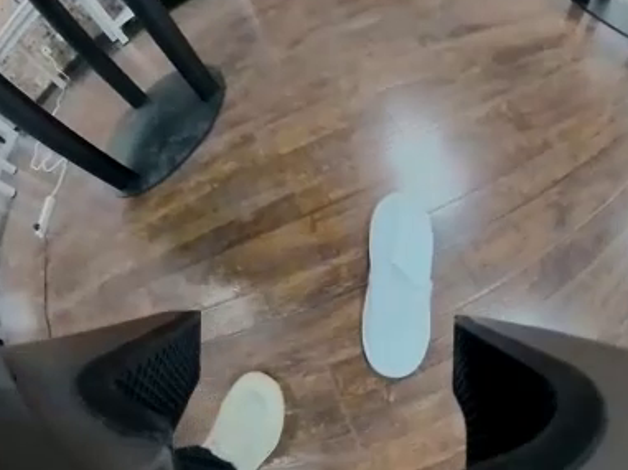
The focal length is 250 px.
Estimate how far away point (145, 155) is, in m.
0.704
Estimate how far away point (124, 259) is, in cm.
57.0
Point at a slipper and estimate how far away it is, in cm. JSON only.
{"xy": [401, 282], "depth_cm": 39.9}
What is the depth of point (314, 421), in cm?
34.7
